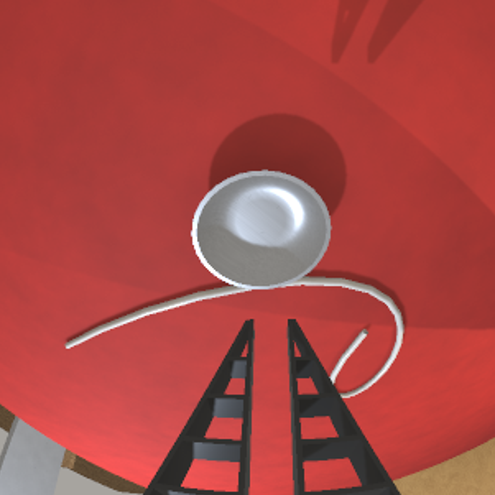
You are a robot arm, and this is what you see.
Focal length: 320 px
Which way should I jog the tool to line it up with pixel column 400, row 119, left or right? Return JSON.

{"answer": "right"}

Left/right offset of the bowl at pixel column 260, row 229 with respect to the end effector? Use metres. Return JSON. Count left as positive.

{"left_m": 0.006}

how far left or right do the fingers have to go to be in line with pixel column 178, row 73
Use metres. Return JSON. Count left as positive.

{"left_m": 0.053}

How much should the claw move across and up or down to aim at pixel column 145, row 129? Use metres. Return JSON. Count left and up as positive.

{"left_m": 0.077, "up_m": 0.073}

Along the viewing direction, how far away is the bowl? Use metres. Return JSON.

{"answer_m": 0.213}

